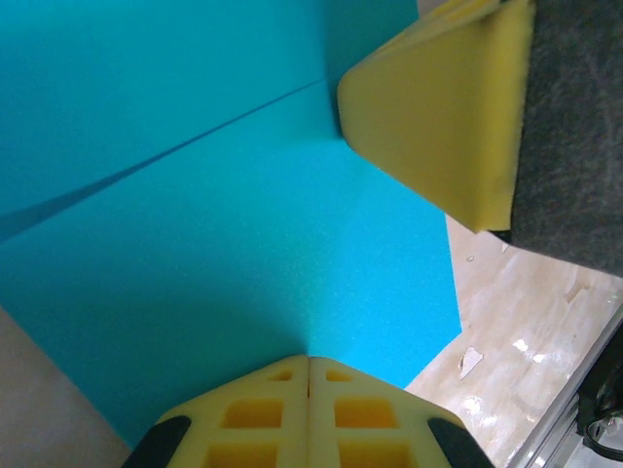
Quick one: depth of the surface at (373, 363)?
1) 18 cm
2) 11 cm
2) 11 cm
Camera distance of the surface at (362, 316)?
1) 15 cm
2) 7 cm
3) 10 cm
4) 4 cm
3) 10 cm
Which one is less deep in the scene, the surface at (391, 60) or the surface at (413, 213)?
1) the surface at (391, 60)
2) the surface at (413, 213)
1) the surface at (391, 60)
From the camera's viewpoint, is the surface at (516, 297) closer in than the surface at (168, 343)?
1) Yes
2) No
2) No
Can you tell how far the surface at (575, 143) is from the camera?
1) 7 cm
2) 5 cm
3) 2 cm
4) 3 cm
2) 5 cm
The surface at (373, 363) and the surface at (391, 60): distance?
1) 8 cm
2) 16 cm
1) 8 cm
